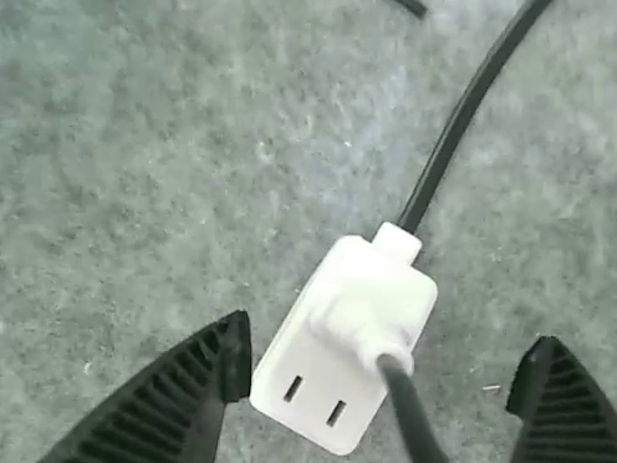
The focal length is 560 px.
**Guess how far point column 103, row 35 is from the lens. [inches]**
6.0

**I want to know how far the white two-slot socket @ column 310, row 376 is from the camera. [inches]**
5.4

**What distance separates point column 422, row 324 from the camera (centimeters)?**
14.0

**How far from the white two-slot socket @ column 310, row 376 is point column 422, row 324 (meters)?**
0.031

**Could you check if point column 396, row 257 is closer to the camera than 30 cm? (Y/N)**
Y.

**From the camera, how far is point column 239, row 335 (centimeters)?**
11.8

